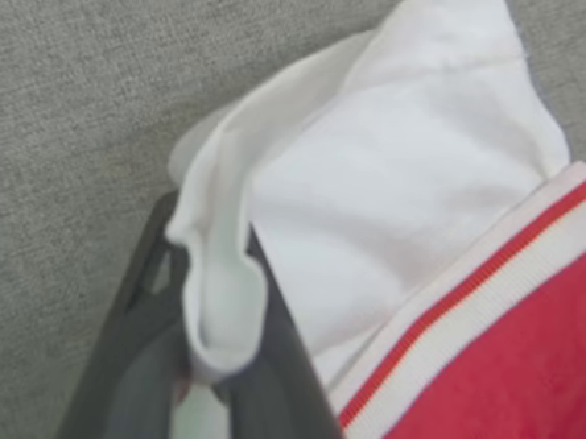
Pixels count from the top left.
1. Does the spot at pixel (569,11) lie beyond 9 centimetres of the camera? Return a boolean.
True
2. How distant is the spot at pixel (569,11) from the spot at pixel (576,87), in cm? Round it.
I get 2 centimetres.
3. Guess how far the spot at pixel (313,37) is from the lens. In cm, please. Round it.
It's 15 centimetres away.
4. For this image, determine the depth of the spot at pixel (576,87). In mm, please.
Depth: 177 millimetres.
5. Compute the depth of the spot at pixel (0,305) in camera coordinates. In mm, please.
About 126 millimetres.
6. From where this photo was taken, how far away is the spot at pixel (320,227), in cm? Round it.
Somewhere near 14 centimetres.
